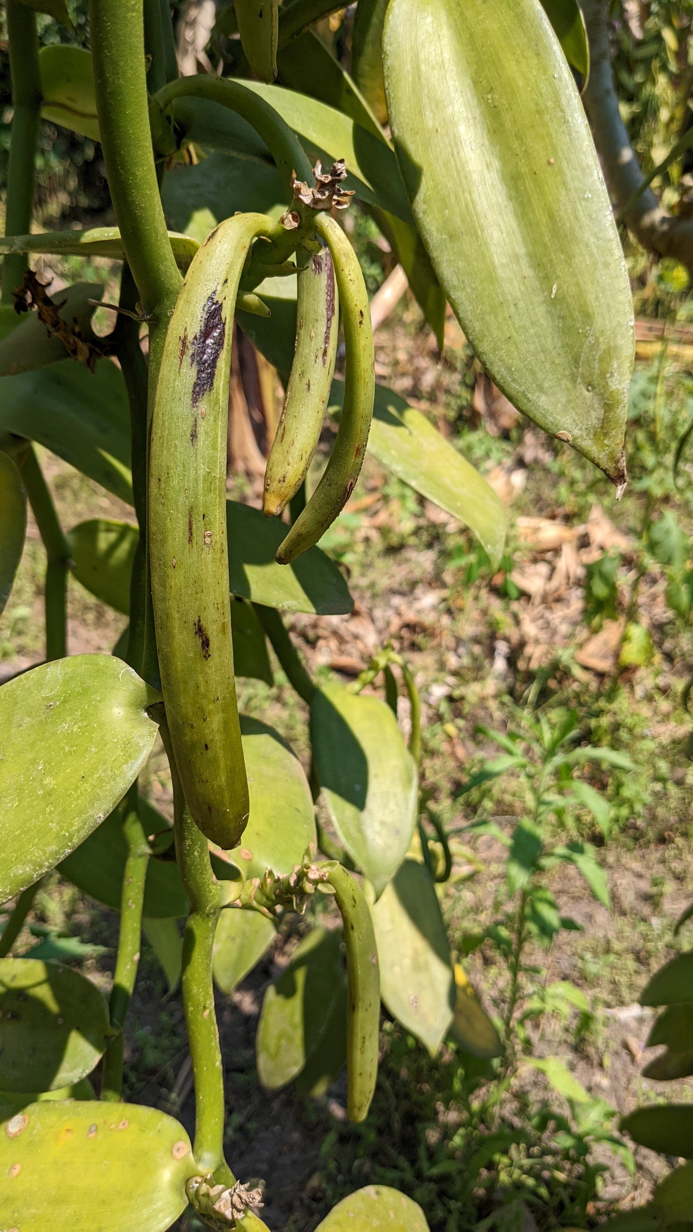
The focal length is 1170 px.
**Question:** Where along the depth axis is the curved vanilla pod near (199, 535), counting from the camera? Roughly is fine.
**Answer:** 25 cm

**Question:** What's the z-distance of the large oval leaf near (365, 779) from the camera? Roughly is fine.
**Answer:** 49 cm

**Question:** Please compute the straight-line distance between the curved vanilla pod near (199, 535) and point (459, 247). Roughly is fine.
**Answer:** 11 cm

**Question:** What is the depth value of point (459, 247)? Roughly is fine.
**Answer:** 30 cm

**Question:** Out of point (330, 744) and point (604, 447), which one is the farther away?
**Answer:** Point (330, 744)

**Question:** What's the depth to point (357, 751)? Roughly is fine.
**Answer:** 50 cm

**Question:** How far are point (357, 751) and point (604, 447) from each other? Roughly is fine.
**Answer:** 23 cm

